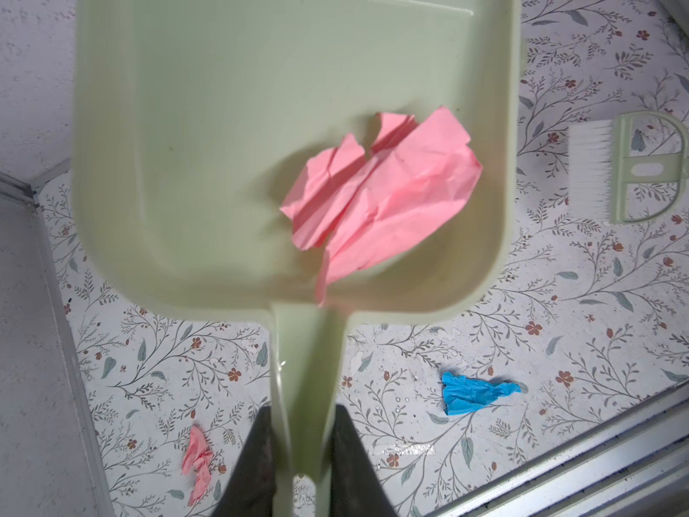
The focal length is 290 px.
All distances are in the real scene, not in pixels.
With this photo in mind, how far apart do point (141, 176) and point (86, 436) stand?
1.791 ft

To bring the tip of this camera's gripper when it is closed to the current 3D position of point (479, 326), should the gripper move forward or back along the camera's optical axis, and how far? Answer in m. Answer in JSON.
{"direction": "forward", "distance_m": 0.333}

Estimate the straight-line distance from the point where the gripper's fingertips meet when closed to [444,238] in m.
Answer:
0.08

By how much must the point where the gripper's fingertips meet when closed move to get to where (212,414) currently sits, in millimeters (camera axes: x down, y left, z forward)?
(163, 178, 307)

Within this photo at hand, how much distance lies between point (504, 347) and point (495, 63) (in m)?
0.40

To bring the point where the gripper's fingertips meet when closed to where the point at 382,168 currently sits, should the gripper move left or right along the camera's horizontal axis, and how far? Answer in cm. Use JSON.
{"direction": "right", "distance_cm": 2.7}

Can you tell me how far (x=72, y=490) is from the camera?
0.39 metres

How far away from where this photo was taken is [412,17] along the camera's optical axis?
10.3cm

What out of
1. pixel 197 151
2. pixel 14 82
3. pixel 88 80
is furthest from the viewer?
pixel 14 82

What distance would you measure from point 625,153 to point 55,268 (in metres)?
0.81

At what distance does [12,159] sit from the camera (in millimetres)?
447

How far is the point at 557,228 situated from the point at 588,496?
30.8cm

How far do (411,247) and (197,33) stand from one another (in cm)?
9.6

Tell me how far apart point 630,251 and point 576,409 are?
208 mm

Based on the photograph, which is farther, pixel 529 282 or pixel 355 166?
pixel 529 282

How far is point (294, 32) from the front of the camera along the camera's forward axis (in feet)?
0.31

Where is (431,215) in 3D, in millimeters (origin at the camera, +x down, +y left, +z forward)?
(-14, -28, 103)

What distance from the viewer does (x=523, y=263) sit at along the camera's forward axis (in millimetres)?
443

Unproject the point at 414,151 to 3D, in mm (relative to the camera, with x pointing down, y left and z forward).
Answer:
(-34, -23, 102)

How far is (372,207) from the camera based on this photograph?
0.10m

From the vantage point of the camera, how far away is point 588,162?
1.190 ft

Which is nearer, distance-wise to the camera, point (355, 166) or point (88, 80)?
point (88, 80)

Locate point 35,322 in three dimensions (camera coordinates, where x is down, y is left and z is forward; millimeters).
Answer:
(107, 544, 436)

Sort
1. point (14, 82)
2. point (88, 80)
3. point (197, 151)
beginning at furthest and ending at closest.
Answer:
1. point (14, 82)
2. point (197, 151)
3. point (88, 80)

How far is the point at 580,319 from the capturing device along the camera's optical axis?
0.43 meters

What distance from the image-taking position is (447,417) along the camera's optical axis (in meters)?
0.40
